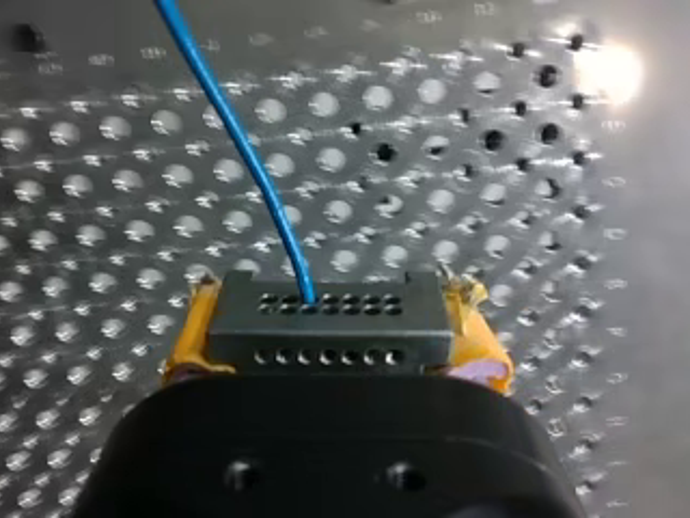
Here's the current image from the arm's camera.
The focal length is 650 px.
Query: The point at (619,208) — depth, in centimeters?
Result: about 26.6 cm
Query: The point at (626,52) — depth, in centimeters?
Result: about 24.8 cm
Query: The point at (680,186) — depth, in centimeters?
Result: about 26.2 cm
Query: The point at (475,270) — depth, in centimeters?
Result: about 27.6 cm
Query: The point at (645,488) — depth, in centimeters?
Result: about 30.0 cm
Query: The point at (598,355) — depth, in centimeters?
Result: about 28.4 cm
